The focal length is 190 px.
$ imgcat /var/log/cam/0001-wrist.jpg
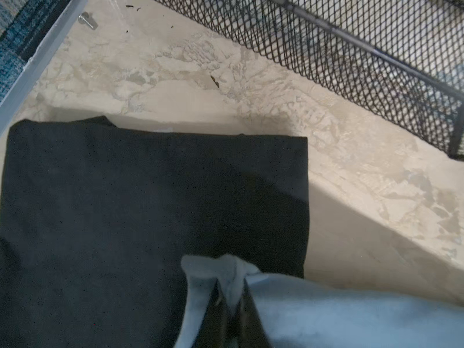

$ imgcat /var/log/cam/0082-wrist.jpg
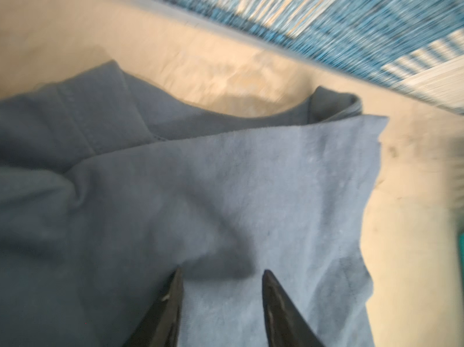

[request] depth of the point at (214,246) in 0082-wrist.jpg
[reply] The point at (214,246) in 0082-wrist.jpg sits about 10.1 cm away.
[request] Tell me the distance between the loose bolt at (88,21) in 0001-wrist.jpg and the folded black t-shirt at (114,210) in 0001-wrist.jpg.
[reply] Around 19.9 cm.
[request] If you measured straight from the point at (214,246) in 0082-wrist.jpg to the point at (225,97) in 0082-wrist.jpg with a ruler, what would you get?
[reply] Roughly 8.0 cm.
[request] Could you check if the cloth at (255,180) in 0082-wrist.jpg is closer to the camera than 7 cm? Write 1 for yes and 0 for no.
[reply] 0
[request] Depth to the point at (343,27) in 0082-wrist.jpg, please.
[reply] Somewhere near 16.9 cm.
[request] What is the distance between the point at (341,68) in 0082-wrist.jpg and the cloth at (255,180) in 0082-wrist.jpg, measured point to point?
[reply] The distance is about 20.0 cm.
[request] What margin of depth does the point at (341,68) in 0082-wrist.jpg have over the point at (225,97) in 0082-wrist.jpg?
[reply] The point at (341,68) in 0082-wrist.jpg sits 11.0 cm further back.
